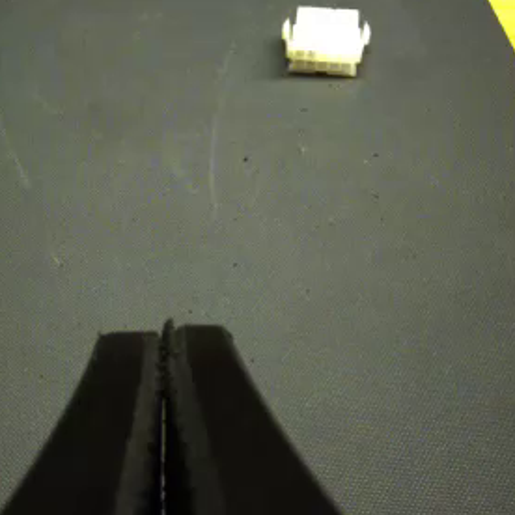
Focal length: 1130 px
(1) Width of the white terminal greater than 2 inches? True or false?
Solution: False.
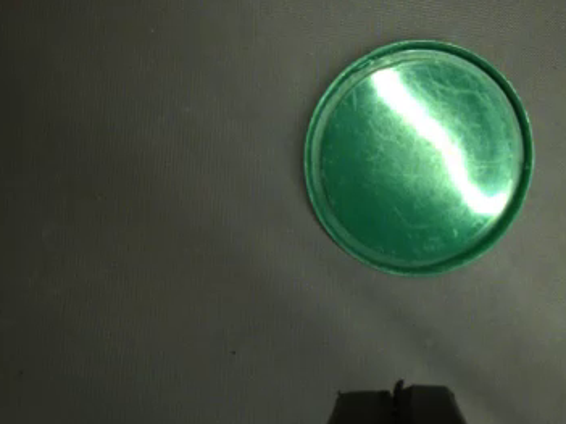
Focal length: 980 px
(2) Width of the lid greater than 3.9 inches? True or false?
Solution: False.
